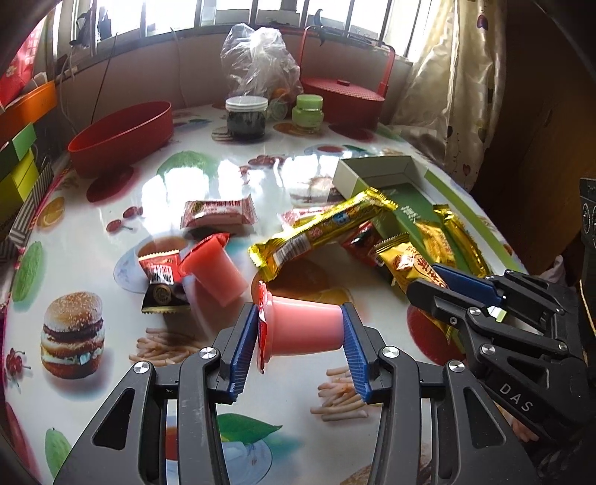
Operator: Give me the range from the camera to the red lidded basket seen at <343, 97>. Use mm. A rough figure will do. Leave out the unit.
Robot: 389
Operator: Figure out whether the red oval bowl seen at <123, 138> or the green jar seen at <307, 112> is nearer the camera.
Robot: red oval bowl
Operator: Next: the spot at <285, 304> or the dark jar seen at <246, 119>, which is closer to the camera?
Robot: spot at <285, 304>
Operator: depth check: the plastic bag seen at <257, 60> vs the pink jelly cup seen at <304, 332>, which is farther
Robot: plastic bag
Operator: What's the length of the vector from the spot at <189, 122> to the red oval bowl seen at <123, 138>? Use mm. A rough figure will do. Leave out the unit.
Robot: 181
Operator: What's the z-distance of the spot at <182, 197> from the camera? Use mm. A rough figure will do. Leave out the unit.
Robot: 231
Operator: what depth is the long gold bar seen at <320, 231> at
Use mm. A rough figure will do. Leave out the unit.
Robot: 184
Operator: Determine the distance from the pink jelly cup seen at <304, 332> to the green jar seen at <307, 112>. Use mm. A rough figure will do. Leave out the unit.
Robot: 388
